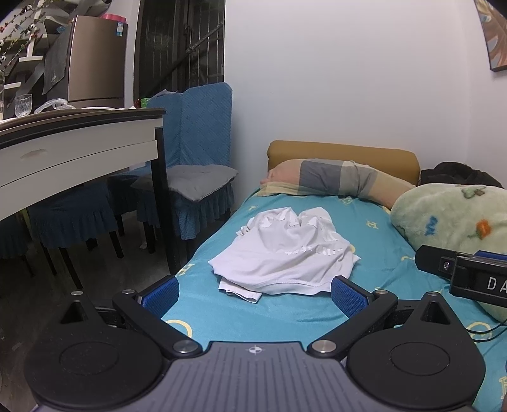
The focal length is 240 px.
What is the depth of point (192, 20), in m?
1.26
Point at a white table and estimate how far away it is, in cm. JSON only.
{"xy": [79, 152], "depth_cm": 50.4}
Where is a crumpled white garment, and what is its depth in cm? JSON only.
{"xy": [285, 254], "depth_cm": 45.8}
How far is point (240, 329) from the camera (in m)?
0.34
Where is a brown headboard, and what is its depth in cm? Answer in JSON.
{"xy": [342, 152], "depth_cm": 111.8}
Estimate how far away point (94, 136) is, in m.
0.54
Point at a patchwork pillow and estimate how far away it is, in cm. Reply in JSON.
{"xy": [333, 181], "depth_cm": 87.6}
